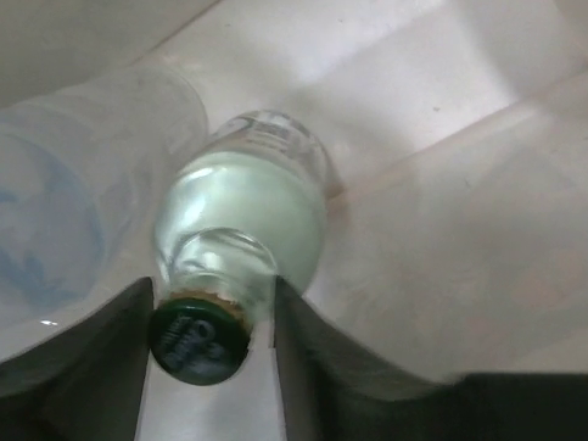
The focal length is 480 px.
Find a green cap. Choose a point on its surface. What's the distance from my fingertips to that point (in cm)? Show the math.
Where the fingertips would meet: at (211, 288), depth ≈ 14.9 cm
Green cap: at (199, 341), depth ≈ 12.0 cm
Forward = object depth - fingertip depth = 12.0 - 14.9 = -2.9 cm
Right of the fingertips ≈ -0.2 cm
Down from the fingertips ≈ 1.0 cm
Straight-line distance = √(forward² + right² + down²) = √((-2.9)² + (-0.2)² + 1.0²) = 3.1 cm
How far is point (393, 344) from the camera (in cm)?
17.1
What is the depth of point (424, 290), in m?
0.183
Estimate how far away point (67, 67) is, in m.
0.220
